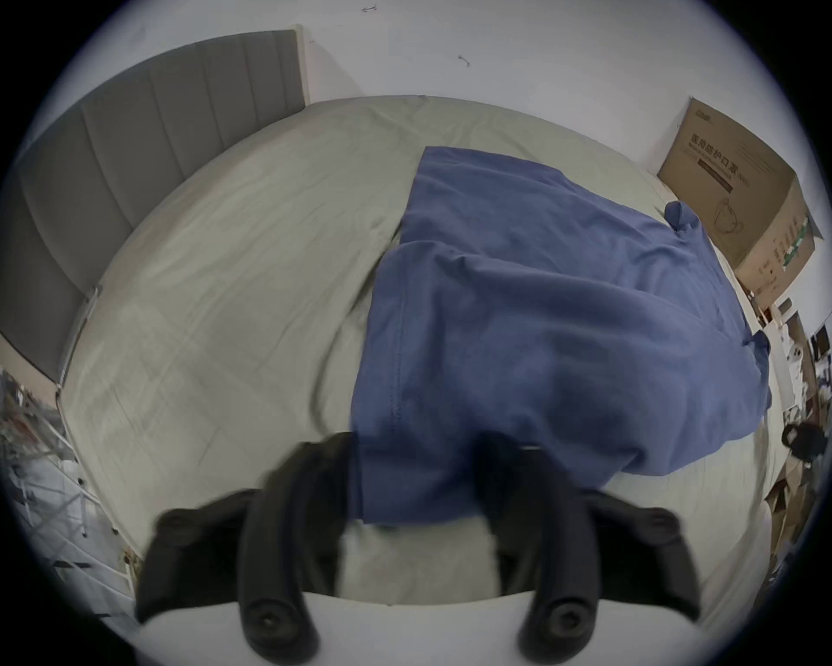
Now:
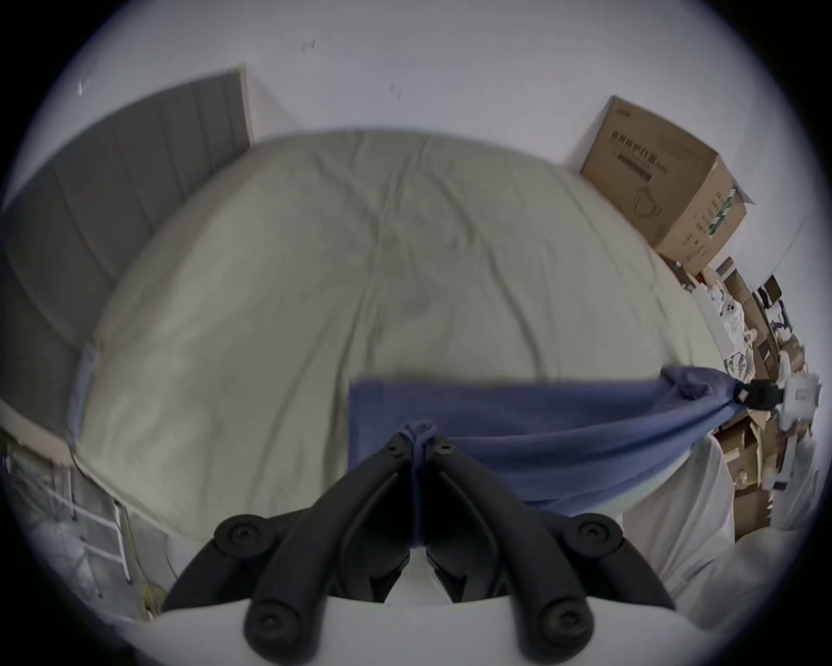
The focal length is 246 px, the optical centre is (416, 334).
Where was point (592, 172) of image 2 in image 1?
[670, 178]
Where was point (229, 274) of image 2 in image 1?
[234, 208]
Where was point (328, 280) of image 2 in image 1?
[352, 214]
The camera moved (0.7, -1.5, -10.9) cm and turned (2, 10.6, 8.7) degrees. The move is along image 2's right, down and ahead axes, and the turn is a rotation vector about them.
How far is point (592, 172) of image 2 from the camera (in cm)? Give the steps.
In image 1: (670, 178)
Lens distortion: too large to triangulate
Depth: about 80.7 cm
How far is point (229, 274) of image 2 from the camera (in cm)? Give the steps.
In image 1: (234, 208)
Lens distortion: too large to triangulate
Depth: about 27.0 cm
